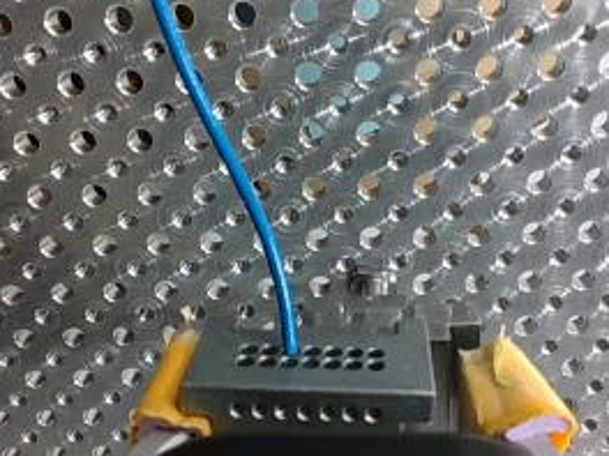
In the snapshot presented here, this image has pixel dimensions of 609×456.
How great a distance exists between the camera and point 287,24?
0.757ft

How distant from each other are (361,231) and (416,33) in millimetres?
73

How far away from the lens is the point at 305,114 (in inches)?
9.52

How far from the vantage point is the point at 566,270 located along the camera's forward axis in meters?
0.259

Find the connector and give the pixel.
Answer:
(312, 374)

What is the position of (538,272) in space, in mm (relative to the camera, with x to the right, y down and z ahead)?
(89, 17, 260)

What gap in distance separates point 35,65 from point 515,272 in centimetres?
18.6

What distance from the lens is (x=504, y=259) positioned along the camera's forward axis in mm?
262

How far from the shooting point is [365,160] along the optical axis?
247 millimetres

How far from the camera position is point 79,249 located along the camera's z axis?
0.268 meters

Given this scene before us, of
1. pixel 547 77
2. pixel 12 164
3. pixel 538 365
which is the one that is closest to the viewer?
pixel 547 77

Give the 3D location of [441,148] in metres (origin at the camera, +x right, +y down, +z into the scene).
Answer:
(0.048, -0.028, 0.244)

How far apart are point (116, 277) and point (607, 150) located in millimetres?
187

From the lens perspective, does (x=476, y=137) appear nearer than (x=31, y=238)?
Yes

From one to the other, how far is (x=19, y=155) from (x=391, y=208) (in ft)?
0.440

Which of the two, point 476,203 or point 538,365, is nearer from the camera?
point 476,203

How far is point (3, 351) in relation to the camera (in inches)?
11.37

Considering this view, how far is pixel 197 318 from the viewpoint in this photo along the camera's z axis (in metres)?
0.278
